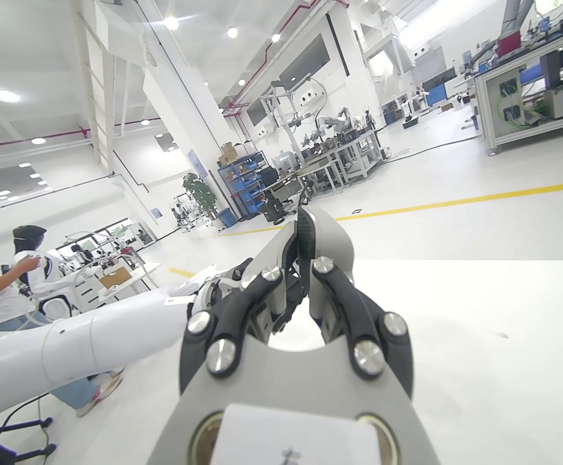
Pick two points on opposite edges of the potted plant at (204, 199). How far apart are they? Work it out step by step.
Real span ≈ 117.6 cm
Edges: (186, 175), (216, 214)
Span in pixels = sqrt((216 - 186)^2 + (214 - 175)^2) = 49 px
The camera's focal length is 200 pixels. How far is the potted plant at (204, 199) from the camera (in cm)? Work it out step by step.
Distance from the camera = focal length * real span / span in pixels = 200 * 117.6 / 49 = 480.0 cm
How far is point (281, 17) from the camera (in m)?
4.689
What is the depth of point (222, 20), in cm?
409.4
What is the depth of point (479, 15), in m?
4.305
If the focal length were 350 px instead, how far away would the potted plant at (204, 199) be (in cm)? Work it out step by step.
Distance from the camera = focal length * real span / span in pixels = 350 * 117.6 / 49 = 840.0 cm
